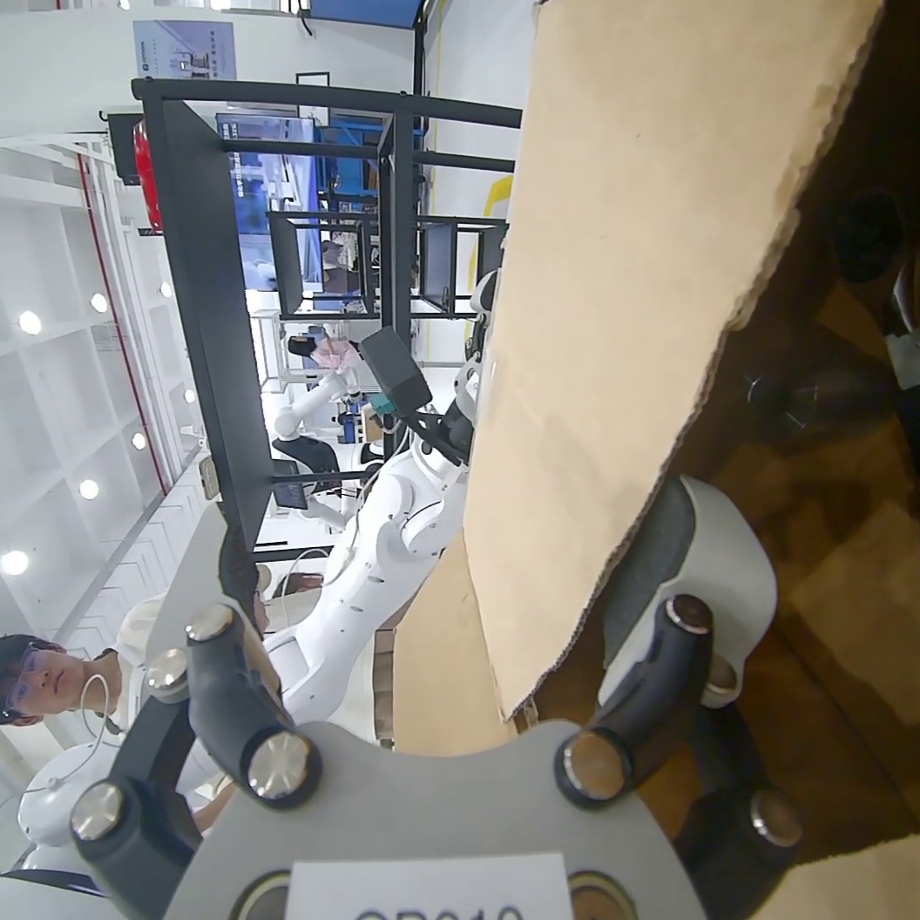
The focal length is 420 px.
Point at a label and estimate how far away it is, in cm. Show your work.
Location: (490, 886)
Edge pixels: (290, 886), (568, 886)
Size in the image = 568 − 290 = 278 px
Physical size ≈ 3.9 cm
Depth = focal length × physical size ÷ size in the image = 420 × 3.9 ÷ 278 = 5.9 cm
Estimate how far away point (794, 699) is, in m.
0.201
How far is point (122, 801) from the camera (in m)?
0.062
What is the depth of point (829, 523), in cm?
19.5
